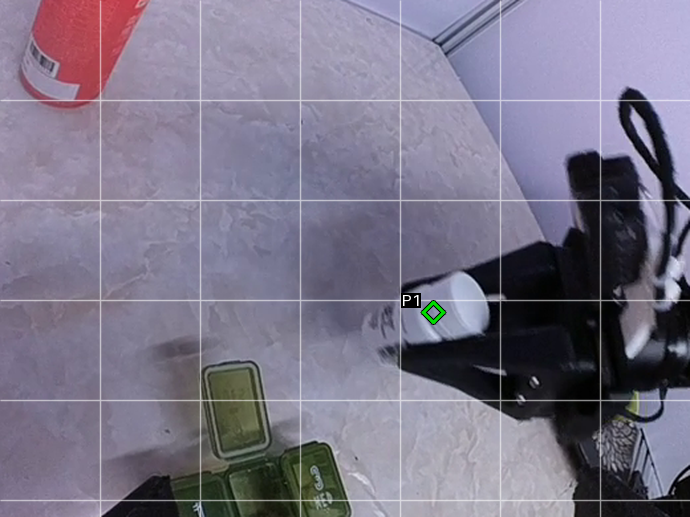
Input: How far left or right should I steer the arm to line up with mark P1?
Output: Right by 2.8 cm
